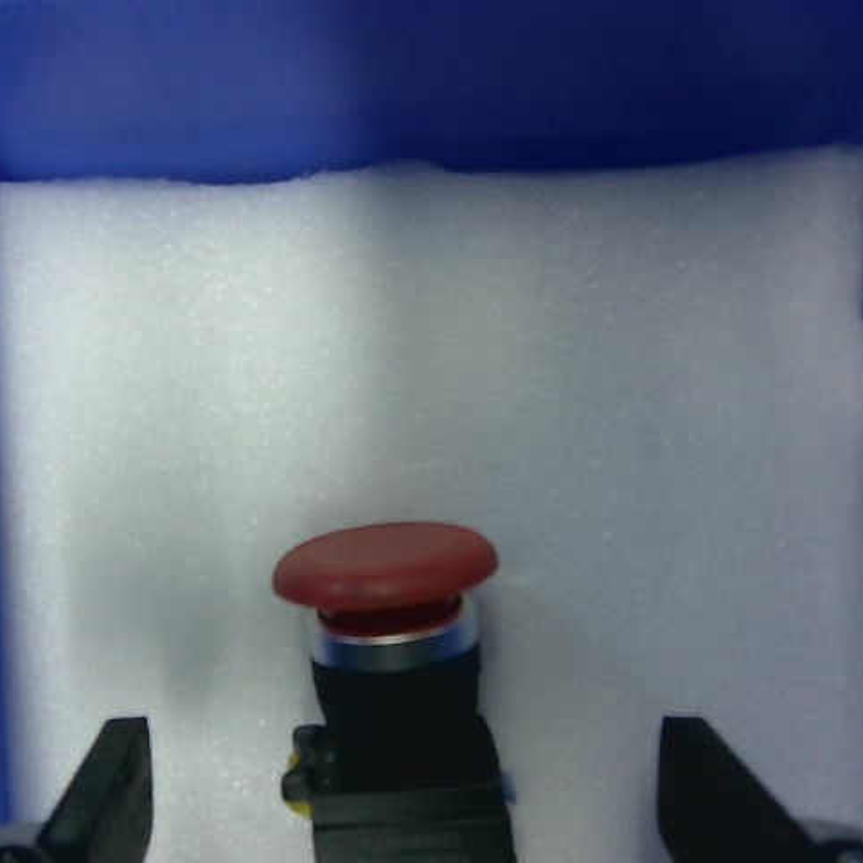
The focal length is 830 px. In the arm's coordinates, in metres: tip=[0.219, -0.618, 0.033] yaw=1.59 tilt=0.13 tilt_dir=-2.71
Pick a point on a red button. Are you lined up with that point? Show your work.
Red button: at (382, 567)
Going straight down, the gripper lands at: (412, 733)
Error right in the image: about -0.004 m
Error up in the image: about 0.036 m
Image right, in the arm's axes = (cos(yaw), sin(yaw)) = (cos(1.59), sin(1.59)) = (-0.019, 1.000)
Image up, in the arm's axes = (-sin(yaw), cos(yaw)) = (-1.000, -0.019)
Move = error right * image right + error up * image up = -0.004 * (-0.019, 1.000) + 0.036 * (-1.000, -0.019) = (-0.036, -0.005) m
Goal = tip + move = (0.219, -0.618) + (-0.036, -0.005) = (0.183, -0.623) m
Distance to move = sqrt((-0.036)^2 + (-0.005)^2) = 0.036 m
Lined up (within 0.02 m)? 0.036 >= 0.02, so no
